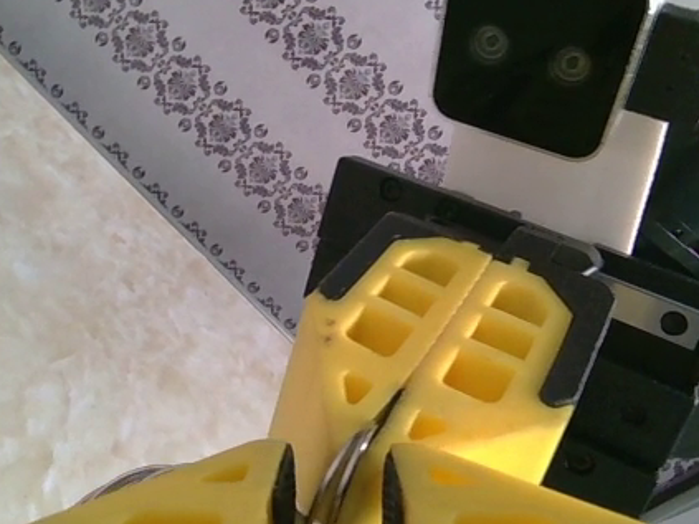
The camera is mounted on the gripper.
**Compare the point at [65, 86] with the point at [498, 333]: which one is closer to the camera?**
the point at [498, 333]

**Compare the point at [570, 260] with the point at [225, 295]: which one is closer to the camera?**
the point at [570, 260]

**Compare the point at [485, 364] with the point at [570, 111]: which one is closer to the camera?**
the point at [485, 364]

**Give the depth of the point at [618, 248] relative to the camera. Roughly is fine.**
roughly 17 centimeters

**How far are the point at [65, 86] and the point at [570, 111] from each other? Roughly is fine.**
roughly 65 centimeters

